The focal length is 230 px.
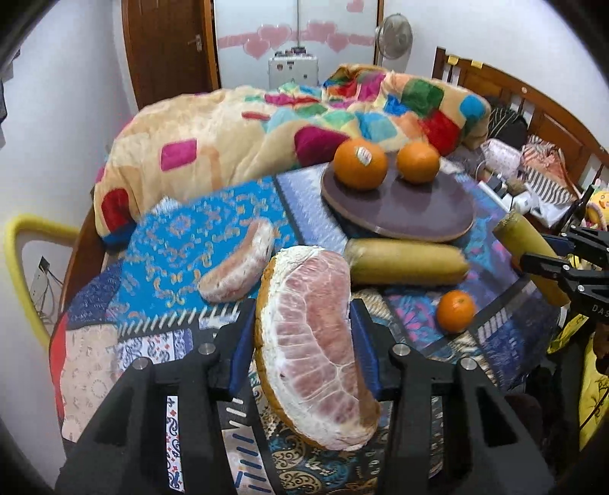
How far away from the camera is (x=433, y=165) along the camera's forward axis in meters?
0.264

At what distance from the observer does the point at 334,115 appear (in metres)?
0.569

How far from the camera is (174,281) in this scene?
0.203m

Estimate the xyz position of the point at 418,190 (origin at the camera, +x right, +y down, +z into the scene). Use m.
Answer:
(0.152, -0.074, 0.282)

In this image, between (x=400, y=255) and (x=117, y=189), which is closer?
(x=400, y=255)

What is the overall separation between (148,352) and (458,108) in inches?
33.71

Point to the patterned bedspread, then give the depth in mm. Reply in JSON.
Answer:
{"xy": [171, 236], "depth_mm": 244}

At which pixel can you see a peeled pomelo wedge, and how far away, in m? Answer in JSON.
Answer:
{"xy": [316, 343], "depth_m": 0.097}

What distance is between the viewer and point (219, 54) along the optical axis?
51.89 inches

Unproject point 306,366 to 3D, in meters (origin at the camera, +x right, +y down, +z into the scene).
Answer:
(0.001, 0.052, 0.090)

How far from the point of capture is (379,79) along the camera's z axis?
718 millimetres

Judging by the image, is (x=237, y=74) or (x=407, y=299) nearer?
(x=407, y=299)

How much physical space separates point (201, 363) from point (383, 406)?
0.421 feet

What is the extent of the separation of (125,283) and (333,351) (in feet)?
0.785

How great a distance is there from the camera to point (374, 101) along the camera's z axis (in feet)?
2.468

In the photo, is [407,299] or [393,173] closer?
[407,299]

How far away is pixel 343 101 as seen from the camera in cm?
89.3

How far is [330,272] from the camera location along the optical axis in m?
0.119

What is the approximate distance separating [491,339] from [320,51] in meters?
2.231
